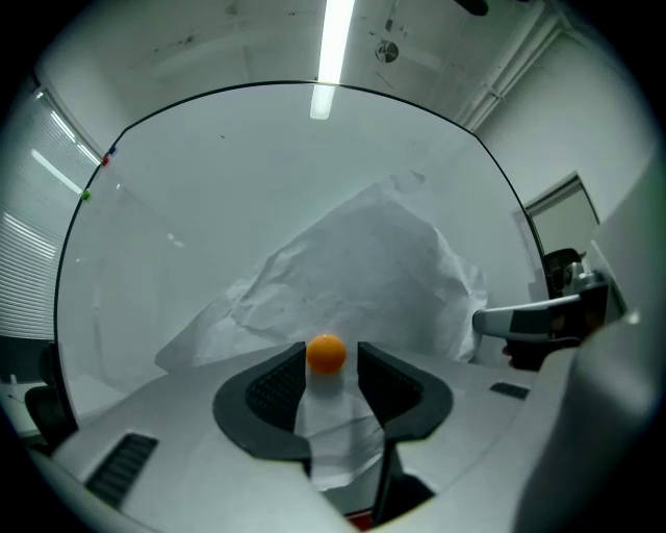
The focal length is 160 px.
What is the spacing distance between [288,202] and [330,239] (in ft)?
0.186

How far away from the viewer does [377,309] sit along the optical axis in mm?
130

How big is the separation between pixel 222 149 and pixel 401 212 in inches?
9.48

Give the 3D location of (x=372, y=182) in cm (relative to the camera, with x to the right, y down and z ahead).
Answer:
(4.6, -9.9, 16.9)

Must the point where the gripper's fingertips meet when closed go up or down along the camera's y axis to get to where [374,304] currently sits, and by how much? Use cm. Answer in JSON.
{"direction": "up", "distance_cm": 2.1}

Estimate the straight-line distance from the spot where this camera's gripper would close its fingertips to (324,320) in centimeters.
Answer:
2.1

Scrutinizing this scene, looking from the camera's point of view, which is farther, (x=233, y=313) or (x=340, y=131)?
(x=340, y=131)

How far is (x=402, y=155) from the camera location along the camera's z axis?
20.0 cm

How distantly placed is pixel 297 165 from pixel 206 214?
0.112 metres

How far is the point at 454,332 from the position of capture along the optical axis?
0.132 meters

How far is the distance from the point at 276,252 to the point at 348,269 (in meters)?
0.063

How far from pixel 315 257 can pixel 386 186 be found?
124 millimetres

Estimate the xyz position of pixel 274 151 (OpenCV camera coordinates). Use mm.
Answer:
(-72, -142, 162)

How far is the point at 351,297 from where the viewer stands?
129 millimetres

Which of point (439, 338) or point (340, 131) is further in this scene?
point (340, 131)

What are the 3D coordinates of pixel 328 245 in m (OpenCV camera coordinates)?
(-0.004, -0.019, 0.138)

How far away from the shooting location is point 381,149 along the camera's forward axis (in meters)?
0.194

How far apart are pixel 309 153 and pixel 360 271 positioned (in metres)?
0.156

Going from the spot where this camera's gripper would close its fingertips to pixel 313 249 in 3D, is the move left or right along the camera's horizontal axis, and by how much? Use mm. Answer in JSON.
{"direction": "left", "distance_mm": 24}

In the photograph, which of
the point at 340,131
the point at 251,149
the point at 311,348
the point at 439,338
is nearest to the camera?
the point at 311,348

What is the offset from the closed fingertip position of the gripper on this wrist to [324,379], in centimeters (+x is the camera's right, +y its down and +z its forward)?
(-1.5, 3.7, -0.1)

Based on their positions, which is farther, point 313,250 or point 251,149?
point 251,149

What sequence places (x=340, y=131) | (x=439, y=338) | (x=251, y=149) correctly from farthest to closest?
(x=340, y=131) → (x=251, y=149) → (x=439, y=338)

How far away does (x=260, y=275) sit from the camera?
122mm

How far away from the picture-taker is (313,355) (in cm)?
10.6

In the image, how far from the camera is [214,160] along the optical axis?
14.6cm

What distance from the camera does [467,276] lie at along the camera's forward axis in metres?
0.152
